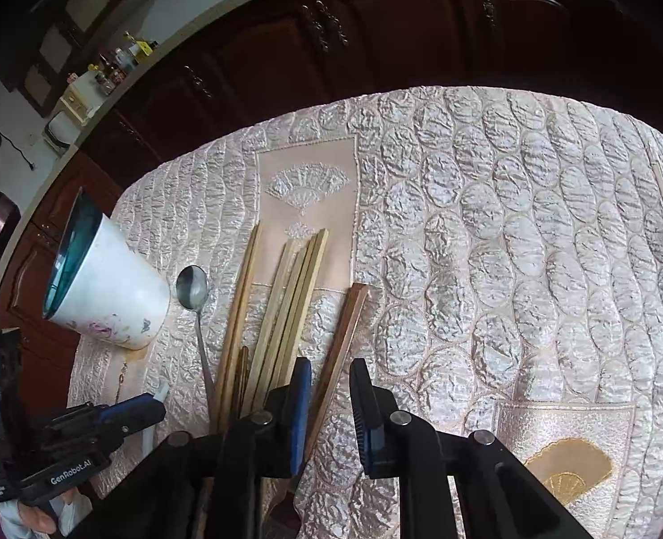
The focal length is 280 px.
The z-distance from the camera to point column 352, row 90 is 68.1 cm.
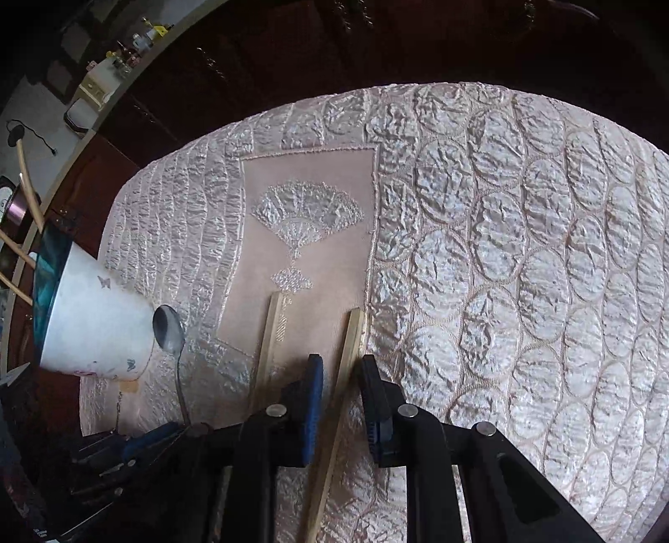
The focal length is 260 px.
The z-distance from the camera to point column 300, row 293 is 14.7 cm.
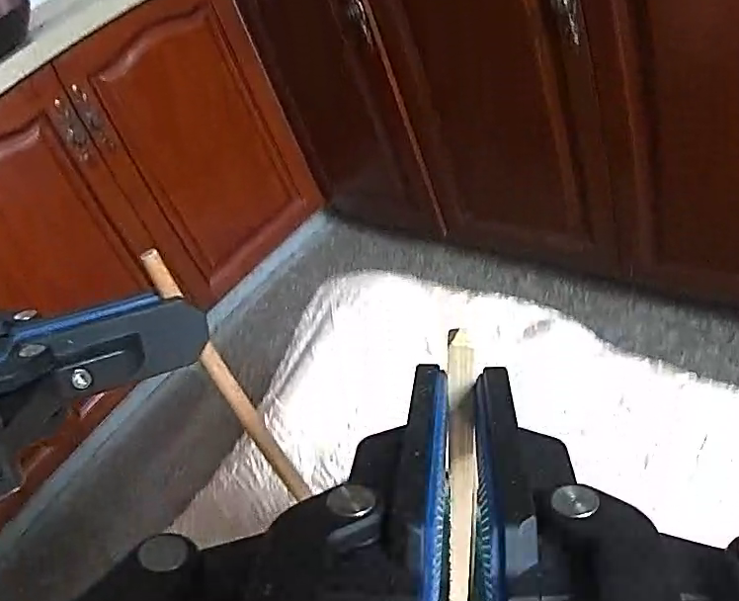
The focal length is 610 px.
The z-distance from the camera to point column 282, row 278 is 154.1 cm.
